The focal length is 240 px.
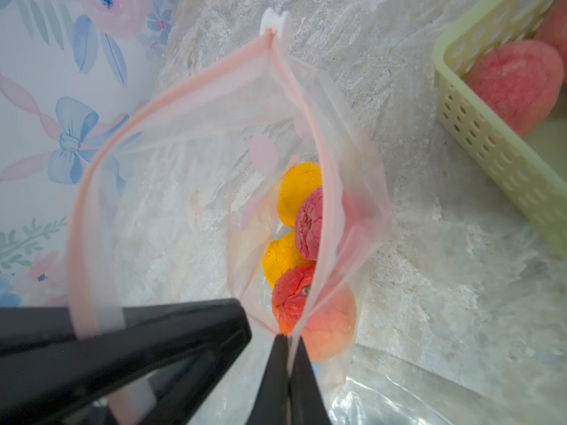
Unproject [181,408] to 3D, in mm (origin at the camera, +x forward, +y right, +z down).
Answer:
(79, -33, 60)

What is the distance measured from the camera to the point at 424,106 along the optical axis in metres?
0.243

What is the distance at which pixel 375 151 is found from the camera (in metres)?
0.259

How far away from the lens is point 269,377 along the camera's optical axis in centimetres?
7.1

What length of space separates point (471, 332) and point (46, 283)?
2.164ft

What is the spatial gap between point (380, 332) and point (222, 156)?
11.79 inches

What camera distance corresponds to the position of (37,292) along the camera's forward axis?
452 mm

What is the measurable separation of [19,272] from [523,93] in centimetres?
69.9

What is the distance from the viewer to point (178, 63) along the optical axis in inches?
17.40

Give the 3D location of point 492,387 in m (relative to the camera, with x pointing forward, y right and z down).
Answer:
(0.190, 0.172, 0.134)

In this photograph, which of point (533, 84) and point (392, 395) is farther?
point (392, 395)

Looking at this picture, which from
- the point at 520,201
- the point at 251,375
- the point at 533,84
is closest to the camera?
the point at 533,84

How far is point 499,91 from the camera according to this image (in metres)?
0.167

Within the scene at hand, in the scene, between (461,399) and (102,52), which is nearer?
(461,399)

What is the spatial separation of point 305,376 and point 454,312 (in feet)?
0.670

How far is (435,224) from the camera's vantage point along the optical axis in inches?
8.80

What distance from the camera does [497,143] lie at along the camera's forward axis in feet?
0.537

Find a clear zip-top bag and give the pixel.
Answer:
(194, 154)
